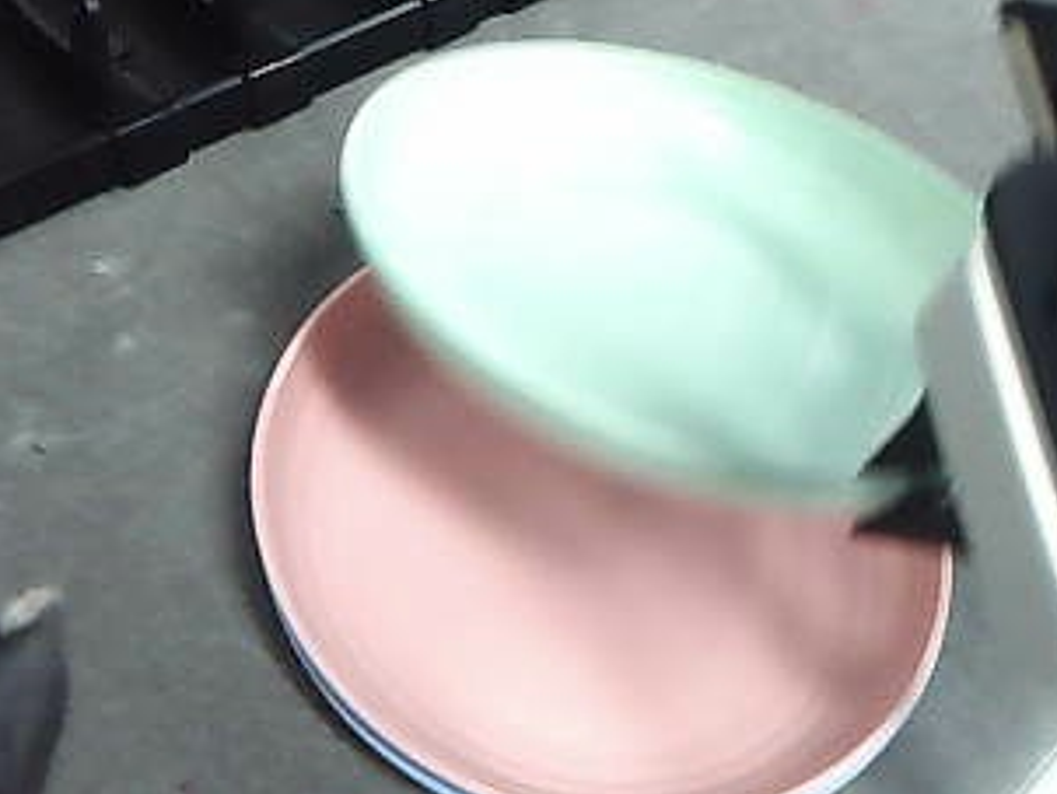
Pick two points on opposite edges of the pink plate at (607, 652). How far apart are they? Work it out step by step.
Real size ≈ 18.6 cm
Opposite edges: (252, 454), (873, 753)
Size in pixels = √((873 - 252)² + (753 - 454)²) = 689 px
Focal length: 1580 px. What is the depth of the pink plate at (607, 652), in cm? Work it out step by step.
Depth = focal length · real size / size in pixels = 1580 · 18.6 / 689 = 42.7 cm
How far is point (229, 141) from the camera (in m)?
0.550
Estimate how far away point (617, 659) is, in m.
0.447
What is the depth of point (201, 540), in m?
0.451
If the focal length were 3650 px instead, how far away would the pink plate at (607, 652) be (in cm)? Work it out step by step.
Depth = focal length · real size / size in pixels = 3650 · 18.6 / 689 = 98.5 cm
